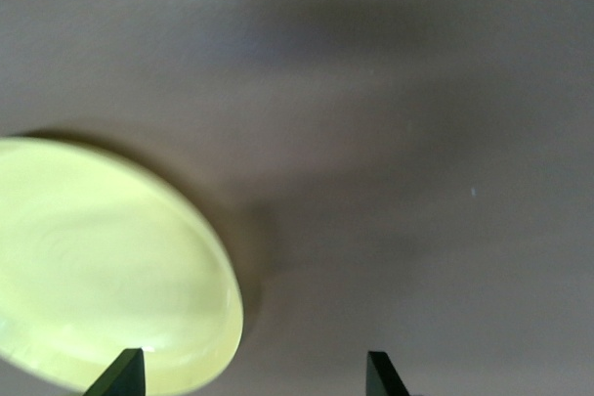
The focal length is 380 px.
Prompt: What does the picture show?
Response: A shiny pale yellow-green dish, partly cut off at the left, sits on a plain grey surface, with two dark gripper tips at the bottom edge.

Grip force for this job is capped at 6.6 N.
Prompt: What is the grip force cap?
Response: 6.6 N

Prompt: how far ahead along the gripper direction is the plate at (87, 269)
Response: 0.063 meters

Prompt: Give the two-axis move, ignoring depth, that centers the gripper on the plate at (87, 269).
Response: left: 0.105 meters / up: 0.024 meters

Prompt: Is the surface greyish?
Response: Yes, it's grey

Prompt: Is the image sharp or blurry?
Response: Somewhat blurry

